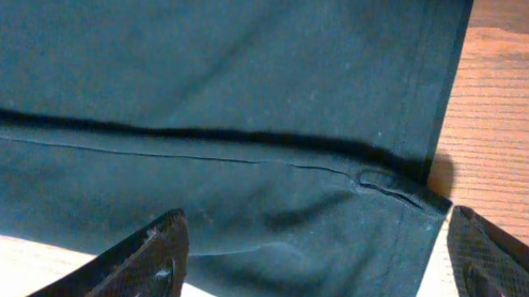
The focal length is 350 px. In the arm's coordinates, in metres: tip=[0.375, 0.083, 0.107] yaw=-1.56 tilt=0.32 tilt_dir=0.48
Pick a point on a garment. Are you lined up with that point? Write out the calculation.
Garment: at (217, 56)
Going straight down, the gripper lands at: (345, 140)
Error right in the image ≈ -0.080 m
Error up in the image ≈ 0.050 m
Image right, in the arm's axes = (cos(yaw), sin(yaw)) = (cos(-1.56), sin(-1.56)) = (0.011, -1.000)
Image up, in the arm's axes = (-sin(yaw), cos(yaw)) = (1.000, 0.011)
Move = error right × image right + error up × image up = -0.080 × (0.011, -1.000) + 0.050 × (1.000, 0.011) = (0.049, 0.081) m
Goal = tip + move = (0.375, 0.083) + (0.049, 0.081) = (0.424, 0.164) m
Length of the move = √(0.049² + 0.081²) = 0.095 m
Lined up (within 0.02 m)? 0.095 ≥ 0.02, so no
